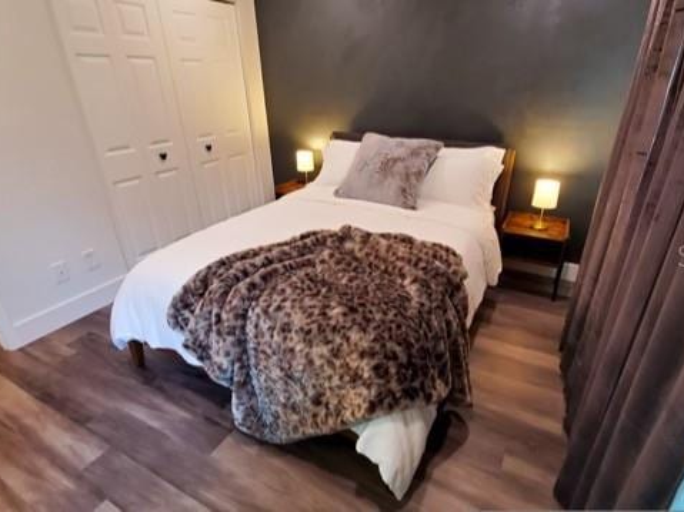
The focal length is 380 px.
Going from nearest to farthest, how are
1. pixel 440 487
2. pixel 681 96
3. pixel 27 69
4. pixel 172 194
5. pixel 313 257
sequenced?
pixel 681 96 < pixel 440 487 < pixel 313 257 < pixel 27 69 < pixel 172 194

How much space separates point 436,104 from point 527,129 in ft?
2.22

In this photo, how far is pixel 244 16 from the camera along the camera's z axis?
3.26 m

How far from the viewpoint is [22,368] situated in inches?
84.5

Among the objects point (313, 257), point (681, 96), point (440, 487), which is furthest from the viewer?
point (313, 257)

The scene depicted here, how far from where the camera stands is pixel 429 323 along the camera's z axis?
1.41m

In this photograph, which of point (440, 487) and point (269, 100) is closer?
point (440, 487)

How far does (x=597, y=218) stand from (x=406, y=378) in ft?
4.10

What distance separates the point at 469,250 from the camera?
195cm

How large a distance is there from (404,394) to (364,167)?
1.70 m

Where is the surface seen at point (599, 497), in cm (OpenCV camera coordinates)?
(75, 70, 108)

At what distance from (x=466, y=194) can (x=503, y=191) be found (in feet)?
1.33

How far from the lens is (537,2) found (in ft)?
7.58

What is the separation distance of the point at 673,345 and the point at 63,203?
297 centimetres

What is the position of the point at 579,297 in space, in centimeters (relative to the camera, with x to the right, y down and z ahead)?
(116, 20, 182)

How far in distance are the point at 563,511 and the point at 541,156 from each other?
83.7 inches

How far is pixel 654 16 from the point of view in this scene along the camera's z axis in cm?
143

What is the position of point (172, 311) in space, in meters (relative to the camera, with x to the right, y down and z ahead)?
(-0.72, 0.24, 1.65)

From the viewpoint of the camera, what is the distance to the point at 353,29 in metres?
2.94

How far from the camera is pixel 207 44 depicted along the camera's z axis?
10.0ft

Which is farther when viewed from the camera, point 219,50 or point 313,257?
point 219,50

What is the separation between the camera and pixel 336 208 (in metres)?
2.44

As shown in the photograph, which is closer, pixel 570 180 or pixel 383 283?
pixel 383 283
